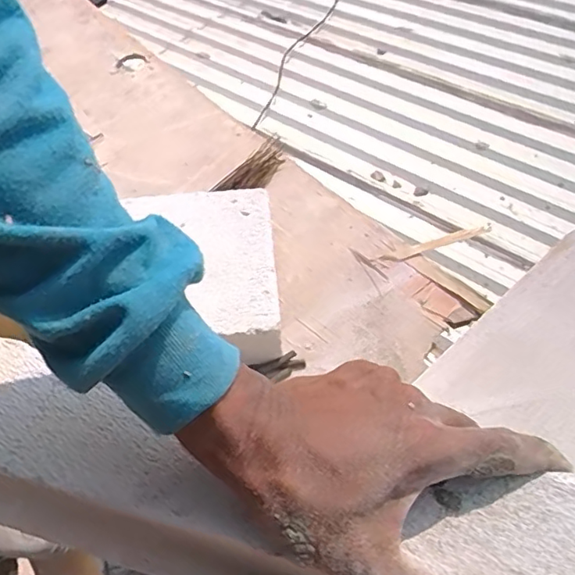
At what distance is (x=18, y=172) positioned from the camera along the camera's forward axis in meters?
0.202

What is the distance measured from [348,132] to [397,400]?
262.8 centimetres

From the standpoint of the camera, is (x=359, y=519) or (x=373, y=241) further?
(x=373, y=241)

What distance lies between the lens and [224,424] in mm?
231

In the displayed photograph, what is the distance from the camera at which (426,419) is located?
245 millimetres

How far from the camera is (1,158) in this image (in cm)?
20.1

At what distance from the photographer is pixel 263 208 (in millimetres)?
649

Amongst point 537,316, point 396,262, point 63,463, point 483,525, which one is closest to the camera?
point 483,525

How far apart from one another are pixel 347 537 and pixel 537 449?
0.099m

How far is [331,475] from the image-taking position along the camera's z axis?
0.232 meters

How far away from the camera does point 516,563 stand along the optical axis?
24.0cm

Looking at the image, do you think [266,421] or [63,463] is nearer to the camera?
[266,421]

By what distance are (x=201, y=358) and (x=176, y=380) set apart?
13 millimetres

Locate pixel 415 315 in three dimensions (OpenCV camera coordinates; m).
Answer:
(0.143, 0.031, 0.635)

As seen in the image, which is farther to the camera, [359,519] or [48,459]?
[48,459]

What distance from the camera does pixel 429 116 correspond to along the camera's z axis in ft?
8.618

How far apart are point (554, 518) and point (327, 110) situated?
104.32 inches

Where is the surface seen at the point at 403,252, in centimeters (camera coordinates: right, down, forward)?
(13.9, -4.2, 68.3)

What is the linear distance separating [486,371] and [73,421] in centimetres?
37.3

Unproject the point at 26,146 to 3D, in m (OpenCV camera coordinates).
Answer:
(-0.095, -0.051, 0.206)

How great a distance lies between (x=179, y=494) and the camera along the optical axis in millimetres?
273

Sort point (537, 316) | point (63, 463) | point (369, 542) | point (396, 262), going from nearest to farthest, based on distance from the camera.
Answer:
point (369, 542) → point (63, 463) → point (537, 316) → point (396, 262)

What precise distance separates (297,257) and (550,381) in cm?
31.7
